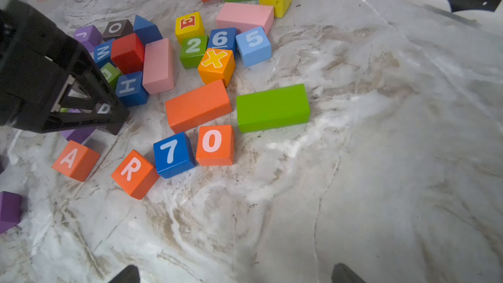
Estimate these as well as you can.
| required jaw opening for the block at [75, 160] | 1.2 inches |
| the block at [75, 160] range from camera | 7.3 inches |
